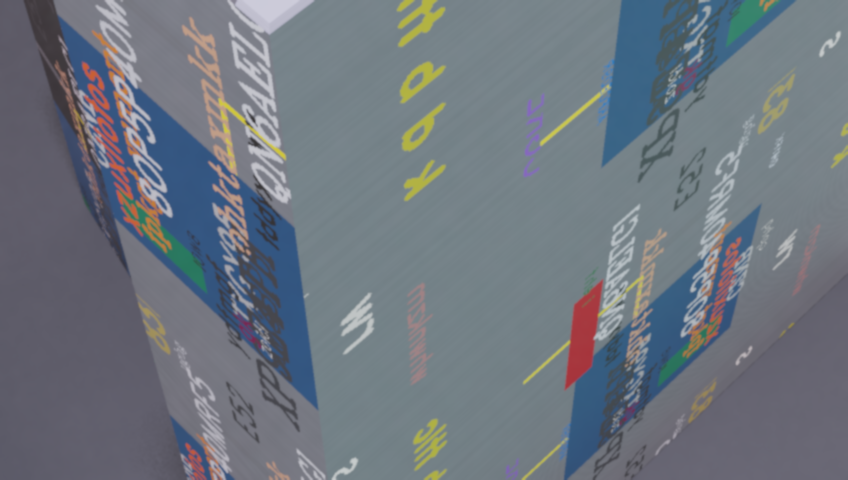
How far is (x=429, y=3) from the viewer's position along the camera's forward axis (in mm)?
264

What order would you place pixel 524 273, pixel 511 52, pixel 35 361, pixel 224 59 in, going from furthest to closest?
pixel 35 361
pixel 524 273
pixel 511 52
pixel 224 59

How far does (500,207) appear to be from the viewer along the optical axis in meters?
0.330

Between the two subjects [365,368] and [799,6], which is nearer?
[365,368]

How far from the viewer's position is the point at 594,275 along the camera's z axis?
0.389m

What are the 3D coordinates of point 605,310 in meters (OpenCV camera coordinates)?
(0.038, 0.015, 0.409)

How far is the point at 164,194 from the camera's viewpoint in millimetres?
316

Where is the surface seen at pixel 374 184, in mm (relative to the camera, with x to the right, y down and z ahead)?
(-7, -8, 288)

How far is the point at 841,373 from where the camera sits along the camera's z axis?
537mm

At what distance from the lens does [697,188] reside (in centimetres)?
40.2

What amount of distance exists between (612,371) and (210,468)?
9.4 cm

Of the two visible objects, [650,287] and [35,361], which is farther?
[35,361]

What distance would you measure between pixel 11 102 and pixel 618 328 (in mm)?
242

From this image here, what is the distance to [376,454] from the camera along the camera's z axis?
0.363m

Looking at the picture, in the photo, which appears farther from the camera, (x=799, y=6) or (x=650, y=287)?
(x=650, y=287)

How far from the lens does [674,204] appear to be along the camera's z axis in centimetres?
39.8

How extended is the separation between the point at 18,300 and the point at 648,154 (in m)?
0.245

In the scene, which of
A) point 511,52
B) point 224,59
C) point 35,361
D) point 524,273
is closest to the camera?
point 224,59

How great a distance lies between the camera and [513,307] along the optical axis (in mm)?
366

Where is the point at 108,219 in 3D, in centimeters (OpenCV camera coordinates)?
(-8.8, -0.6, 53.8)

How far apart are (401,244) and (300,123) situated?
0.178 feet

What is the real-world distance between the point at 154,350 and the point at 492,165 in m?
0.105

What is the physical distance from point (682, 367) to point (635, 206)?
11.4 cm
